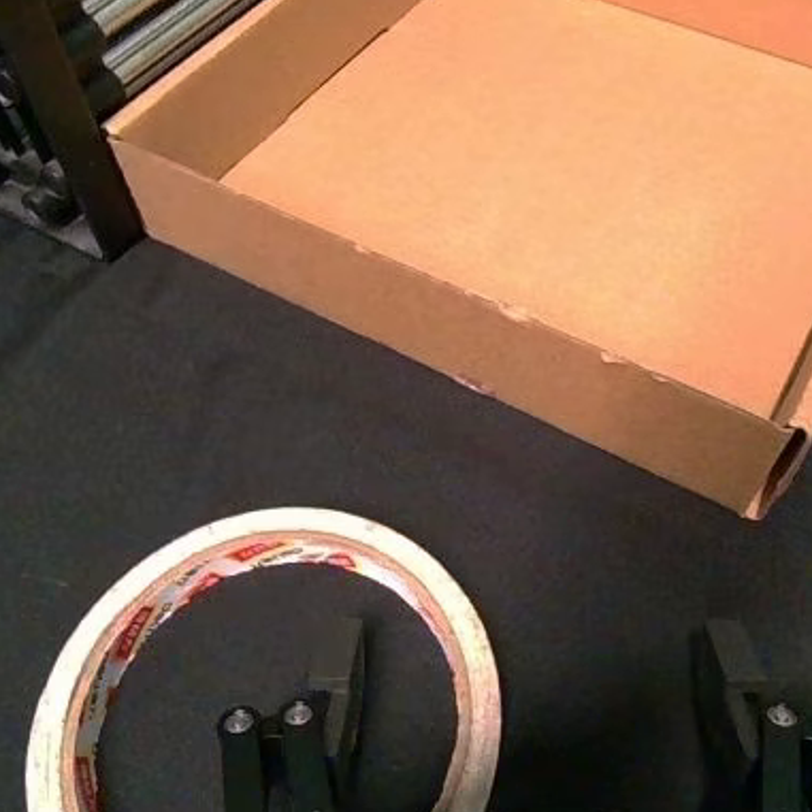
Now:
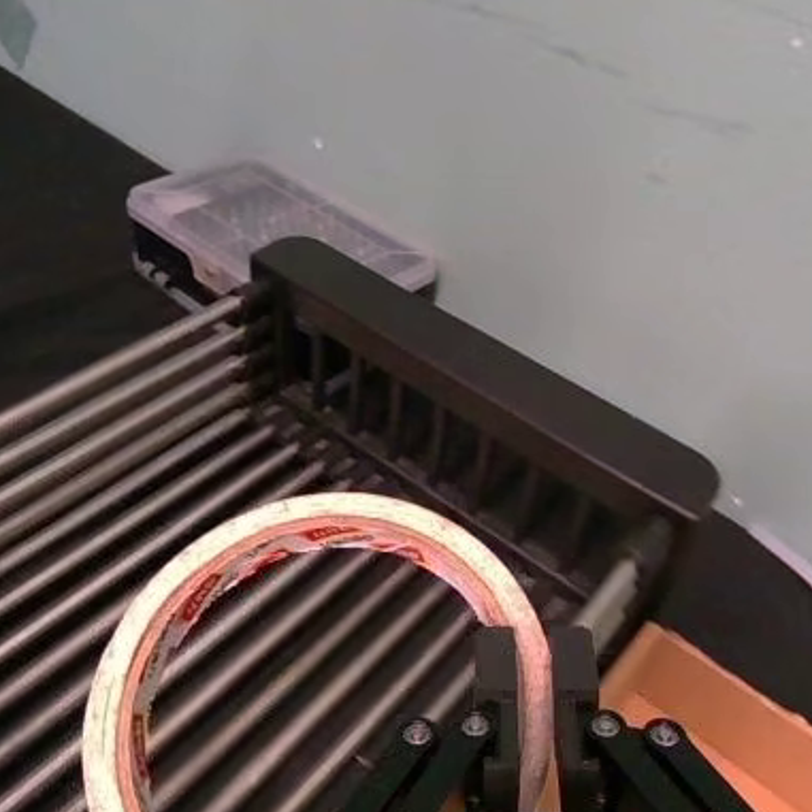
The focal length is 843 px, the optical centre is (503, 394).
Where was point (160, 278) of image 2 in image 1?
out of view
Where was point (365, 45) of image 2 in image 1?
out of view
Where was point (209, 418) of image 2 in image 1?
out of view
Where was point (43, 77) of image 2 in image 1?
out of view
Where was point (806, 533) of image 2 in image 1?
out of view
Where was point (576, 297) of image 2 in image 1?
out of view
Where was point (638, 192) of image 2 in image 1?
out of view
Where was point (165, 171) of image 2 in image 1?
out of view
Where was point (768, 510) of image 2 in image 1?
out of view
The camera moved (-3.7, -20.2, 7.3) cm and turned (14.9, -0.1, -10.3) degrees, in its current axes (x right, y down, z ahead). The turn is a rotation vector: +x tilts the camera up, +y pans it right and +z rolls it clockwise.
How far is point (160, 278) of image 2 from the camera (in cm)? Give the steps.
Match in image 1: out of view, so can't triangulate
Estimated depth ≈ 46.6 cm
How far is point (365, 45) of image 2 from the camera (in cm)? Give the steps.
Match in image 1: out of view, so can't triangulate
Estimated depth ≈ 41.3 cm
